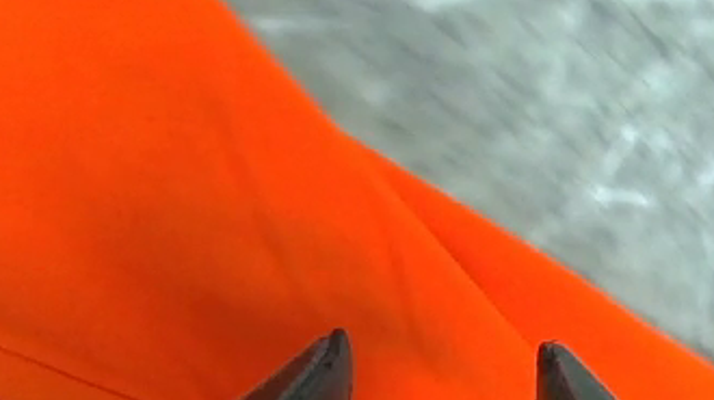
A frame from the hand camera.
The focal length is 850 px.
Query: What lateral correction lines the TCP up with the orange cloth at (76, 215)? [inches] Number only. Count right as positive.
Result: -3.2
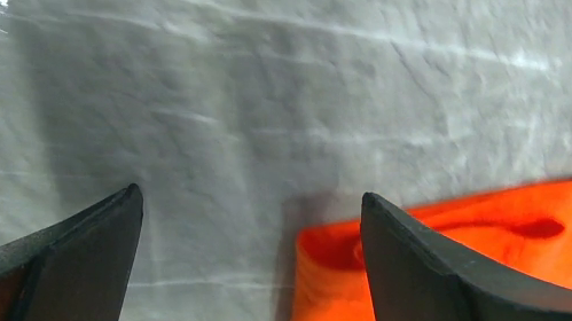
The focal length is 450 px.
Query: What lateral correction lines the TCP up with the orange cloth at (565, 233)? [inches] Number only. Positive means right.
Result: 5.9
